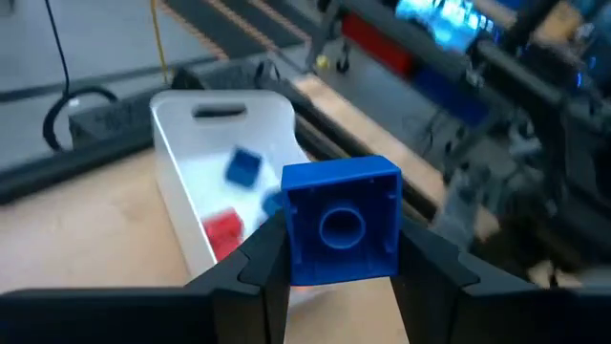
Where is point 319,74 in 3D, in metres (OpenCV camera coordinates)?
(0.082, -0.733, 2.252)

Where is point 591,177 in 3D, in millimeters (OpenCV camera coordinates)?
(315, 3, 339)

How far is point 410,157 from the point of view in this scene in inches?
20.06

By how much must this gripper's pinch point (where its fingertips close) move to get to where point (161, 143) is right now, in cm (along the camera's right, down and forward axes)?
(-13.1, -4.5, 14.4)

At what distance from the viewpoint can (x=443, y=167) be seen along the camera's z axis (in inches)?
81.76

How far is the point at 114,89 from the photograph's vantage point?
4.541 ft

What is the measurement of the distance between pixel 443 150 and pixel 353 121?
1.92 meters

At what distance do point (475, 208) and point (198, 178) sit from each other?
0.38 meters

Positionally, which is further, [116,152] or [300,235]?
[116,152]

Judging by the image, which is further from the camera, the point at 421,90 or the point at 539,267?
the point at 421,90

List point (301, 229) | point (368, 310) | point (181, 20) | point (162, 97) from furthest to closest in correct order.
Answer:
1. point (181, 20)
2. point (368, 310)
3. point (162, 97)
4. point (301, 229)

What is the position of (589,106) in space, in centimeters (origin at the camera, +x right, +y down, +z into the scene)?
(42.0, -10.2, 45.6)

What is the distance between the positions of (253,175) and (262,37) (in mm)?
2201

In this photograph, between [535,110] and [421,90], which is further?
[421,90]

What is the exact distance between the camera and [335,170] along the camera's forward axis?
88 millimetres

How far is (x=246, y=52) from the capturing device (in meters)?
2.06

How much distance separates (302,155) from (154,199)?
0.15 meters

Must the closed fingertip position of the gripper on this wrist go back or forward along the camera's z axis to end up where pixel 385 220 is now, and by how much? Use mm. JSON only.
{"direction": "back", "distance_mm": 19}

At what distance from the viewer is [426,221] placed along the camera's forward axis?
0.40 meters

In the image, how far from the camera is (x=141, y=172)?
308 millimetres

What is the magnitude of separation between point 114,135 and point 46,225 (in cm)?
9.5

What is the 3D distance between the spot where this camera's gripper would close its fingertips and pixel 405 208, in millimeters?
323

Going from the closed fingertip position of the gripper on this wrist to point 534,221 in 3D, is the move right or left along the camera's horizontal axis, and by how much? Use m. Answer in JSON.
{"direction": "right", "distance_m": 0.215}

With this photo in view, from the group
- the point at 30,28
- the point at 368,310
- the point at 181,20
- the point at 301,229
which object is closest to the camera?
the point at 301,229

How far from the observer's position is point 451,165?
2.08 metres

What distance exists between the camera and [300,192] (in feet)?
0.29

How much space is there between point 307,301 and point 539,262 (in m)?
0.25
